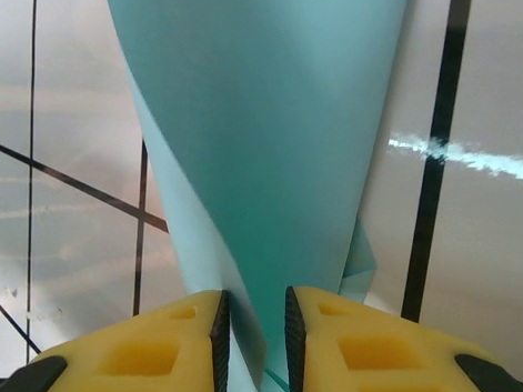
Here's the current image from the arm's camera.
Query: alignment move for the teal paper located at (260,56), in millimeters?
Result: 1 mm right, 45 mm up
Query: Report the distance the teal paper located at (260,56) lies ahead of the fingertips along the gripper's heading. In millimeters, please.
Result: Approximately 40 mm
